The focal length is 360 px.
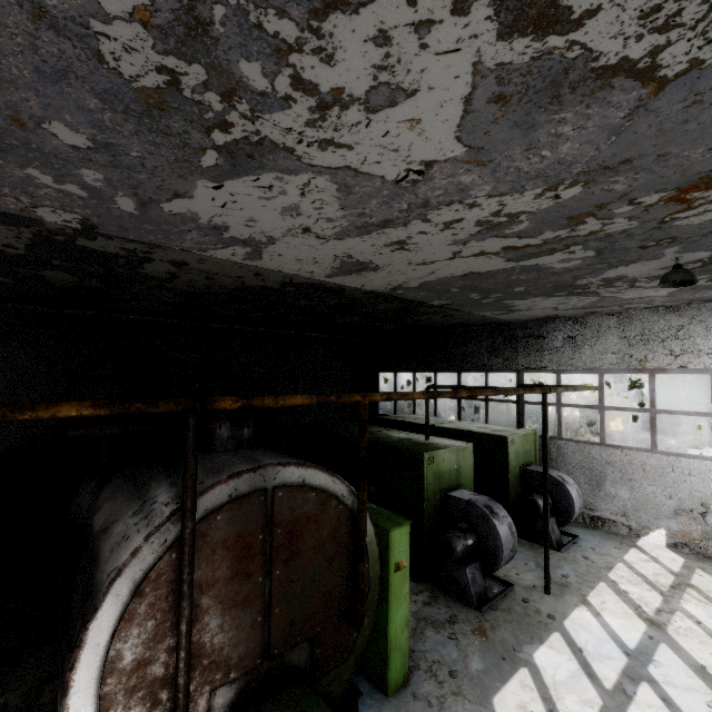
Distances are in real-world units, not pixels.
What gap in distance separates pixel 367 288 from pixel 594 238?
4692mm

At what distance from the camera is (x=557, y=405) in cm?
1259

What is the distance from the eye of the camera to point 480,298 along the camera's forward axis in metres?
9.65

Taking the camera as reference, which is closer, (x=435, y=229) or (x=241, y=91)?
(x=241, y=91)

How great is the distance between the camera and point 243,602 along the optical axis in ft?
12.8

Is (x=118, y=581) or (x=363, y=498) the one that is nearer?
(x=118, y=581)

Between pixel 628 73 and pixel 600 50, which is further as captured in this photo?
pixel 628 73

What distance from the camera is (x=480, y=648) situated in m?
6.30

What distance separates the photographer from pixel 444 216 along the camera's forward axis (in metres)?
4.70

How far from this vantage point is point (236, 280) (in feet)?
26.6

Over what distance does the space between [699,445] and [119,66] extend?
117ft

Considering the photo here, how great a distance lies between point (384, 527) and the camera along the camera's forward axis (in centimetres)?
551

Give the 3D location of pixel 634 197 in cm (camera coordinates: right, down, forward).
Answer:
(325, -185, 415)

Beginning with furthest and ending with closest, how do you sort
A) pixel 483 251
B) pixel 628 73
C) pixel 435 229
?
pixel 483 251
pixel 435 229
pixel 628 73

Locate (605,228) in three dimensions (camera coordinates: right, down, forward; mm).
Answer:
(3524, -1797, 5023)

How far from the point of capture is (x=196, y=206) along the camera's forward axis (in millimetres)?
4512

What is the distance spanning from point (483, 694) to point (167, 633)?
4.88 metres

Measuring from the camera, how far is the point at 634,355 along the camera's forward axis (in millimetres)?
10930

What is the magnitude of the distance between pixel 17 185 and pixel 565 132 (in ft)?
18.9

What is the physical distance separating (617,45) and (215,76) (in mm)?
2673

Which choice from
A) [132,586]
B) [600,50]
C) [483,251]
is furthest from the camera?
[483,251]

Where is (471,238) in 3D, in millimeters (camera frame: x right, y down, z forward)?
(1764, -1798, 5453)

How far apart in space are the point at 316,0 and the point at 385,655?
738cm
